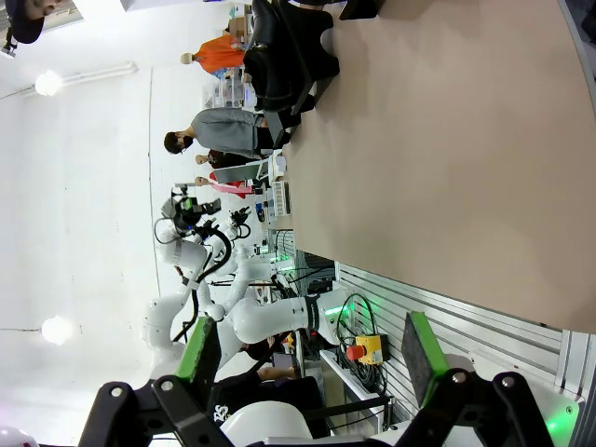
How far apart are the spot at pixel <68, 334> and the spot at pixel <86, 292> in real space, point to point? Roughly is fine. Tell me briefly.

Estimated: 0.8 meters.

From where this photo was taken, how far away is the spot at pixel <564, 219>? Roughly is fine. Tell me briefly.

0.2 meters.

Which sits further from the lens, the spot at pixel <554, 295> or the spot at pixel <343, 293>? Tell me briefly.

The spot at pixel <343, 293>, I'd say.

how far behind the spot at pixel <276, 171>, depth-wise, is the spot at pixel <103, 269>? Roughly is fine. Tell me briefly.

About 1.9 meters further away.

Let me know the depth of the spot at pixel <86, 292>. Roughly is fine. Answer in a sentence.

I'd say 4.2 meters.

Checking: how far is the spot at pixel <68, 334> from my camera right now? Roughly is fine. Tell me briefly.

4.1 meters from the camera.

